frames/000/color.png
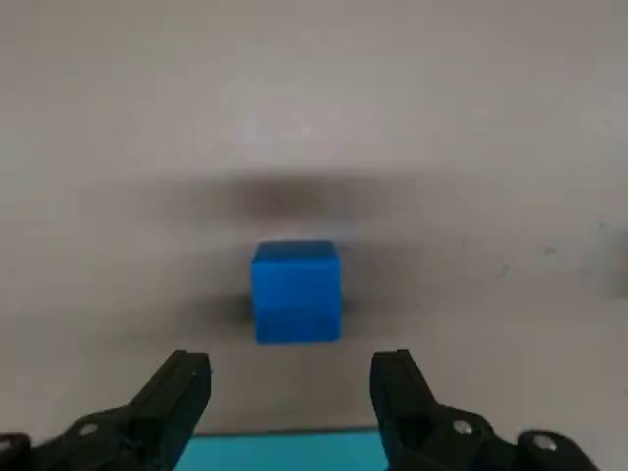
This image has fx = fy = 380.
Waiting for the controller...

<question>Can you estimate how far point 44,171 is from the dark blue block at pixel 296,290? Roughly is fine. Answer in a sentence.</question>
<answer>distance from the dark blue block at pixel 296,290 to point 44,171 is roughly 0.17 meters</answer>
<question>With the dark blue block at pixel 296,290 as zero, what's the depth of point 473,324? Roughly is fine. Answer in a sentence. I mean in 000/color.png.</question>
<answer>Subtracting the depth of the dark blue block at pixel 296,290 from that of point 473,324 gives 0.06 meters.</answer>
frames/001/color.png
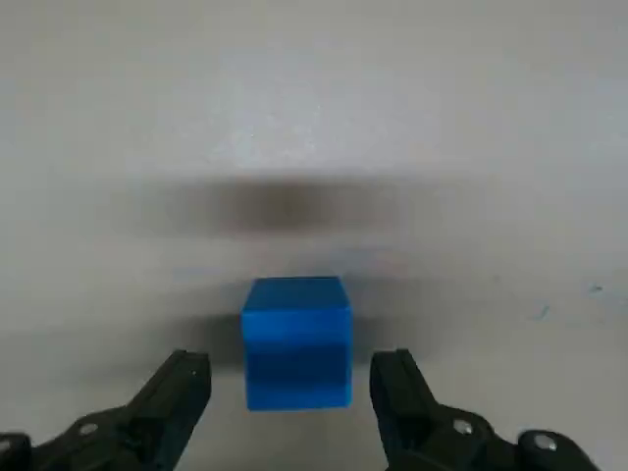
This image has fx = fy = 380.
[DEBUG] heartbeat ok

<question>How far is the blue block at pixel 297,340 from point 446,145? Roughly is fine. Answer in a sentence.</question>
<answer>The Euclidean distance from the blue block at pixel 297,340 to point 446,145 measures 0.13 meters.</answer>
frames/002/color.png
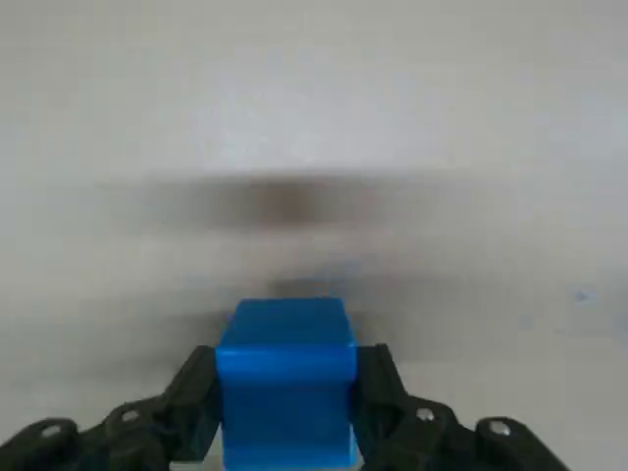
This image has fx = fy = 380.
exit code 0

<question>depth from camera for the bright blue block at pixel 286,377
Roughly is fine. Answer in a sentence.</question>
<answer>The bright blue block at pixel 286,377 has a depth from the camera of 0.12 meters.</answer>
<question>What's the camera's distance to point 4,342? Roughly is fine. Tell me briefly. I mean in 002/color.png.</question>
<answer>The camera depth at point 4,342 is 0.22 meters.</answer>
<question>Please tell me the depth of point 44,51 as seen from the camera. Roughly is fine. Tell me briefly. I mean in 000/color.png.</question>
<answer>The distance between the lens and point 44,51 is 0.22 meters.</answer>
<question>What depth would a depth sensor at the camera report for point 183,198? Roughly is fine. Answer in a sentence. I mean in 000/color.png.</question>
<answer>From where the picture was taken, point 183,198 is about 0.24 meters away.</answer>
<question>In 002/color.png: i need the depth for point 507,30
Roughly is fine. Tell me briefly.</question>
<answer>Point 507,30 appears at a camera distance of 0.20 meters.</answer>
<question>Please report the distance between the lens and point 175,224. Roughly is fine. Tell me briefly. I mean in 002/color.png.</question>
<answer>Along the camera's viewing axis, point 175,224 is 0.21 meters out.</answer>
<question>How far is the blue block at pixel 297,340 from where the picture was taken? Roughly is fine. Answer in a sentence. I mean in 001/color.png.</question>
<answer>The distance between the lens and the blue block at pixel 297,340 is 0.16 meters.</answer>
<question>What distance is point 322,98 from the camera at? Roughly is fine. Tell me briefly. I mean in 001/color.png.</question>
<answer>The photo places point 322,98 at a depth of 0.19 meters.</answer>
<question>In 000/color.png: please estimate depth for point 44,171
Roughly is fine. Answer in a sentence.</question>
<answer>Relative to the camera, point 44,171 sits at a depth of 0.23 meters.</answer>
